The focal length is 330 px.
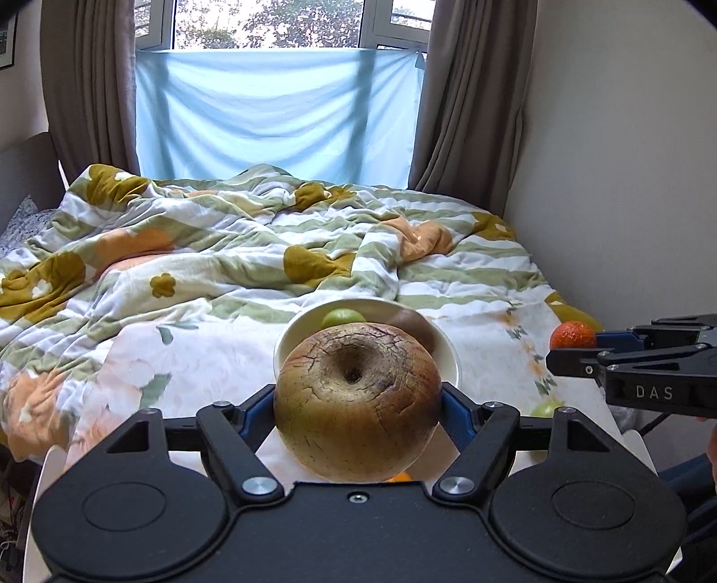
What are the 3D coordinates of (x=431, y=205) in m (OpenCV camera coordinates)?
(0.279, -0.407, 1.208)

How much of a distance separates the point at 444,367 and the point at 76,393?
643 millimetres

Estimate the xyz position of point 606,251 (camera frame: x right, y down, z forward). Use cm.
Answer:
(74.3, -18.2, 78.7)

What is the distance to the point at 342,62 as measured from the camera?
1128 millimetres

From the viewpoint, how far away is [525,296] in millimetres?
829

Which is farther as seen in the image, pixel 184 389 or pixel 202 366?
pixel 202 366

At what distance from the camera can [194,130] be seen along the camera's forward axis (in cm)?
121.8

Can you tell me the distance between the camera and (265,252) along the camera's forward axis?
2.548 feet

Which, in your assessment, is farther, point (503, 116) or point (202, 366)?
point (503, 116)

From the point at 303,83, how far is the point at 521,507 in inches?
60.55

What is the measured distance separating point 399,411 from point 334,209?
41.04 inches

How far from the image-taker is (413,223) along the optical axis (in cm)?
108.6

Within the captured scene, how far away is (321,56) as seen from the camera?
1.10 m

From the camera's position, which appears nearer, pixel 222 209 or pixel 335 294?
pixel 335 294

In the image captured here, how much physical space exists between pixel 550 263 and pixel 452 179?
0.58 metres

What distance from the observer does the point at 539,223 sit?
3.673ft

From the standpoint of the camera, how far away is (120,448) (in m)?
0.07

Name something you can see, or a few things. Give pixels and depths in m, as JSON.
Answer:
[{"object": "apple", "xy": [356, 401], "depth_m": 0.110}]
